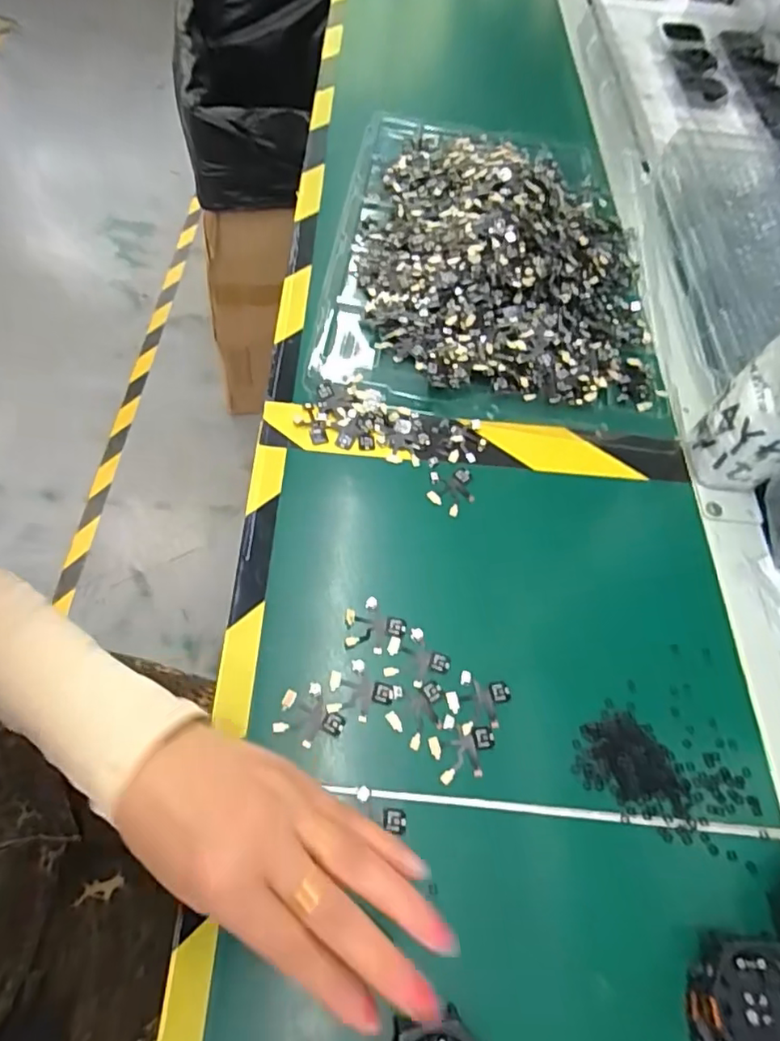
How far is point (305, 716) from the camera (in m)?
0.309
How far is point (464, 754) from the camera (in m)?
0.303
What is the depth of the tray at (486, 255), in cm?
48.5
